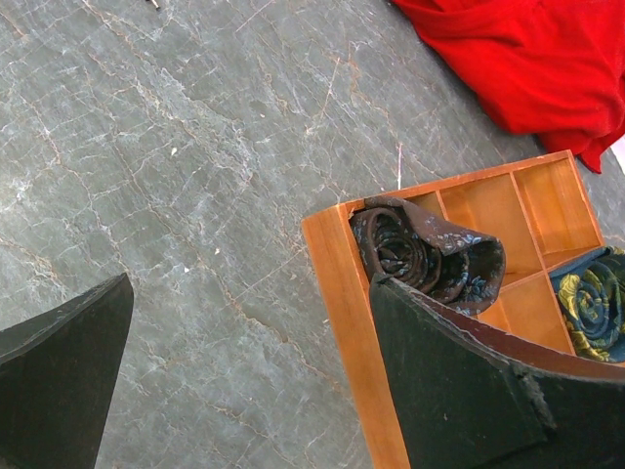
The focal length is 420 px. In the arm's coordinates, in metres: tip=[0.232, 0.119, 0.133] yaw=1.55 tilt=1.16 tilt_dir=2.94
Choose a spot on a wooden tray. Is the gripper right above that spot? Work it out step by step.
Wooden tray: at (520, 200)
Where the gripper would land: (173, 306)
Error right in the image ≈ 0.259 m
Error up in the image ≈ 0.085 m
Image right, in the arm's axes = (cos(yaw), sin(yaw)) = (cos(1.55), sin(1.55)) = (0.021, 1.000)
Image up, in the arm's axes = (-sin(yaw), cos(yaw)) = (-1.000, 0.021)
Move = error right × image right + error up × image up = 0.259 × (0.021, 1.000) + 0.085 × (-1.000, 0.021) = (-0.080, 0.261) m
Goal = tip + move = (0.232, 0.119) + (-0.080, 0.261) = (0.152, 0.380) m
Length of the move = √((-0.080)² + 0.261²) = 0.273 m
Lined up (within 0.02 m)? 0.273 ≥ 0.02, so no
